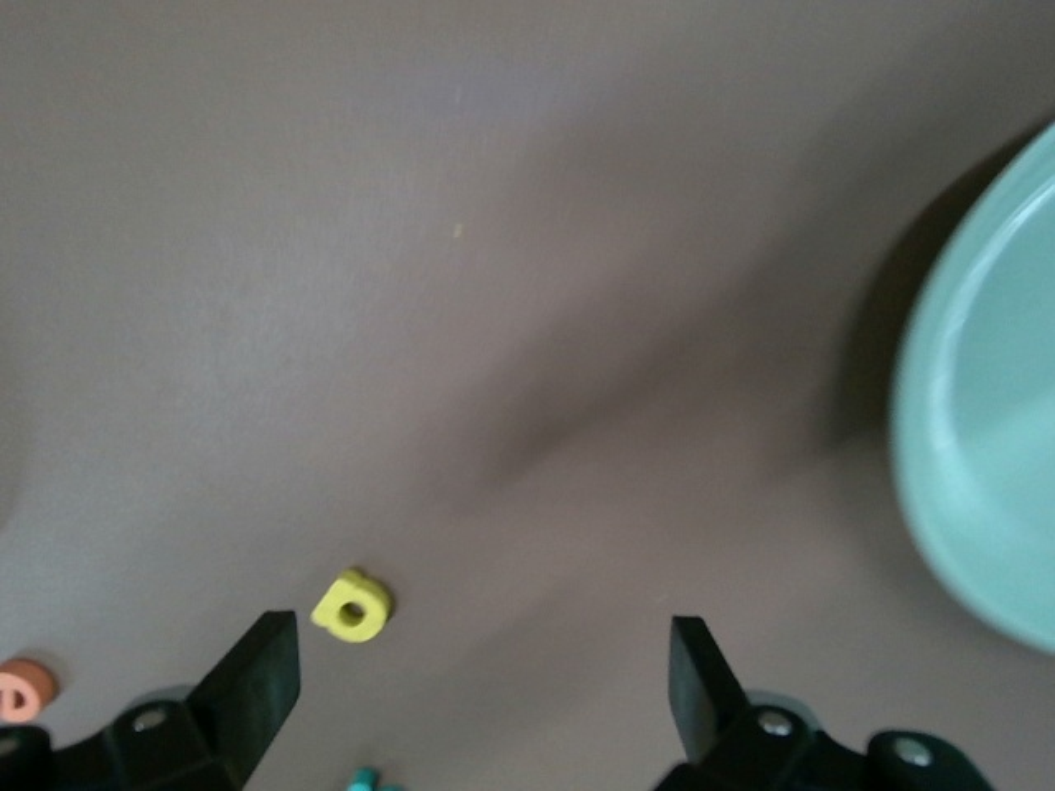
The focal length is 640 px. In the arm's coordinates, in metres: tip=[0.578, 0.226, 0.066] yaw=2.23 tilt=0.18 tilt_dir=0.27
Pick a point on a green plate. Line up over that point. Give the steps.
Green plate: pixel (989, 414)
Spot straight below the gripper: (512, 511)
Error right in the image: about 0.155 m
Error up in the image: about 0.040 m
Image right, in the arm's axes = (cos(yaw), sin(yaw)) = (cos(2.23), sin(2.23)) = (-0.612, 0.790)
Image up, in the arm's axes = (-sin(yaw), cos(yaw)) = (-0.790, -0.612)
Move = error right * image right + error up * image up = 0.155 * (-0.612, 0.790) + 0.040 * (-0.790, -0.612) = (-0.126, 0.098) m
Goal = tip + move = (0.578, 0.226) + (-0.126, 0.098) = (0.452, 0.324) m
Distance to move = sqrt((-0.126)^2 + 0.098^2) = 0.160 m
Lined up before the move (within 0.02 m)? 0.160 >= 0.02, so no
